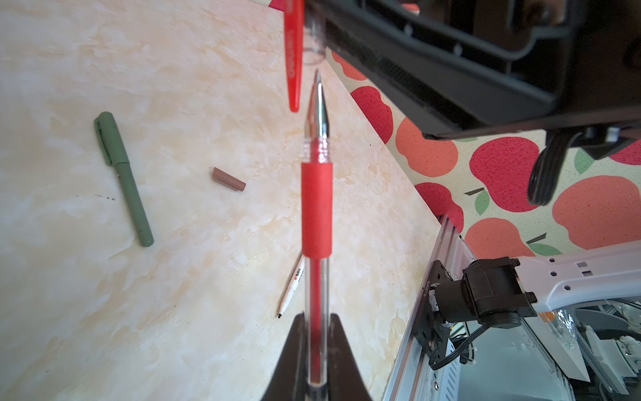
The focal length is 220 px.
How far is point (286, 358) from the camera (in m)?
0.069
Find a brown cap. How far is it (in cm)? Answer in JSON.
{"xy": [221, 177], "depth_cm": 27.6}
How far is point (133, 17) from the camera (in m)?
0.316
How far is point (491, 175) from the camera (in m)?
0.578
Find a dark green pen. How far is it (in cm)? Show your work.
Position in the image: (110, 139)
Edges: (101, 113), (146, 246)
Size in pixels = √((146 - 101)² + (246 - 113)²) = 140 px
Actual size ≈ 13.7 cm
Distance = focal length · actual size / size in pixels = 220 · 13.7 / 140 = 21.5 cm
